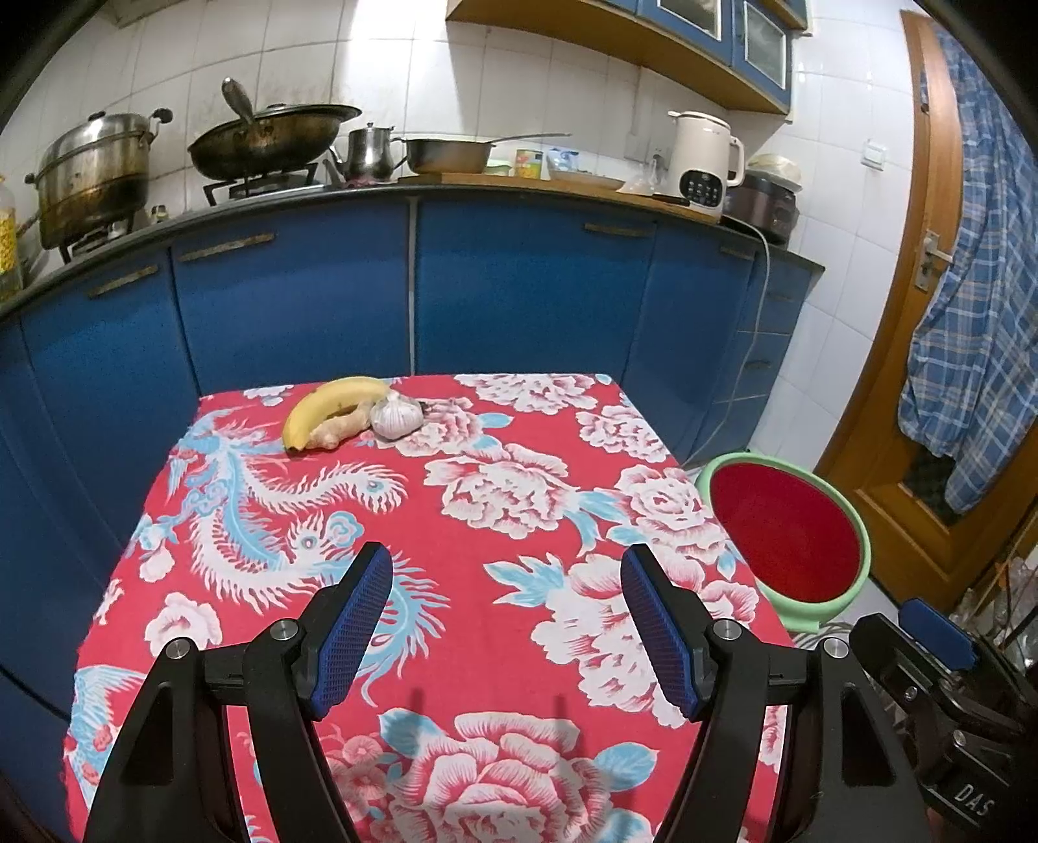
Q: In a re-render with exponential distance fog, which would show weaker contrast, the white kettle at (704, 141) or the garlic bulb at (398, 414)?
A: the white kettle
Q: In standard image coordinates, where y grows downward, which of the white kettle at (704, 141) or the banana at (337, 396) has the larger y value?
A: the banana
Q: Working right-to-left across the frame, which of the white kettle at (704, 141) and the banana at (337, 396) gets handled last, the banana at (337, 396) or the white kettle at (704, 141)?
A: the banana
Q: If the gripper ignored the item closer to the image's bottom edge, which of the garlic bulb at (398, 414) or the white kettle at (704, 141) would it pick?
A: the white kettle
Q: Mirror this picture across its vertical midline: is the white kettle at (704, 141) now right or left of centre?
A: left
